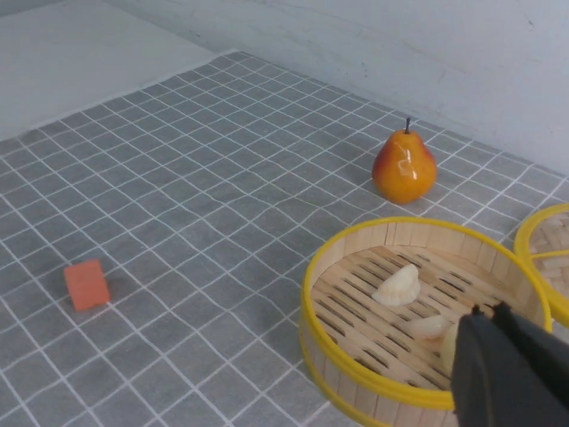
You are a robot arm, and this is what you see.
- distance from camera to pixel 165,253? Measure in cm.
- Around 63.8 centimeters.
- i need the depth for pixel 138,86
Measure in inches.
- Around 39.1 inches.
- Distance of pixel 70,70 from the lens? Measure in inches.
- Around 41.1 inches.
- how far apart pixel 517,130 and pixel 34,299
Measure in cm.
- Around 67.3 centimeters.
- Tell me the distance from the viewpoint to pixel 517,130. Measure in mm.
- Around 783 millimeters.
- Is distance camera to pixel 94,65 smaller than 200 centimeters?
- Yes.
